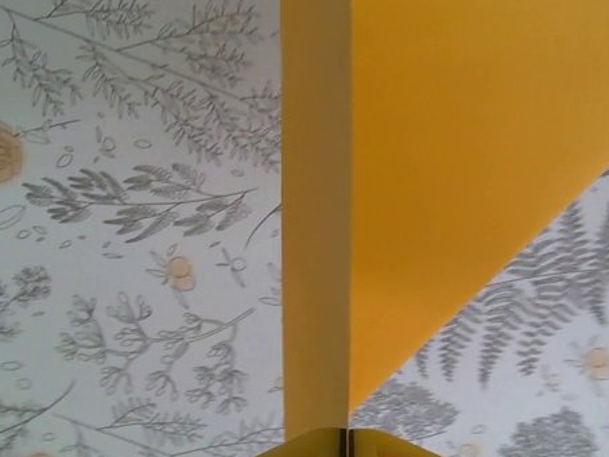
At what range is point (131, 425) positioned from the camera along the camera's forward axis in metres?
0.27

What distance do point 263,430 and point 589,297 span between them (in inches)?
6.98

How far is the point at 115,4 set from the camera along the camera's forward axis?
256 millimetres

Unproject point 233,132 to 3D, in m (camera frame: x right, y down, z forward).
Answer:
(-0.033, -0.045, 0.256)

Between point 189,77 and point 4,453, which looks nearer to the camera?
point 189,77

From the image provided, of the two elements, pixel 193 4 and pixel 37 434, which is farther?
pixel 37 434

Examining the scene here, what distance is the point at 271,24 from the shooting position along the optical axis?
0.25 meters

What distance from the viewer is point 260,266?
0.26 m

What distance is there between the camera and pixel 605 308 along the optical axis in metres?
0.25

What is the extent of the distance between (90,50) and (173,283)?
0.383ft

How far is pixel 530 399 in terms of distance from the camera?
0.833 feet

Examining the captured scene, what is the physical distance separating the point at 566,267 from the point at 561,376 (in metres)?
0.06

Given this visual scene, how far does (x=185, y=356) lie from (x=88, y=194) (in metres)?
0.09

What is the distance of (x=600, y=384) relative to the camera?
251 millimetres

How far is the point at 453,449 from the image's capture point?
0.849ft

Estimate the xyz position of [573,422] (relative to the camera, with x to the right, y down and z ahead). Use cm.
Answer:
(13.7, 9.9, 25.3)

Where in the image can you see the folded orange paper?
(468, 140)
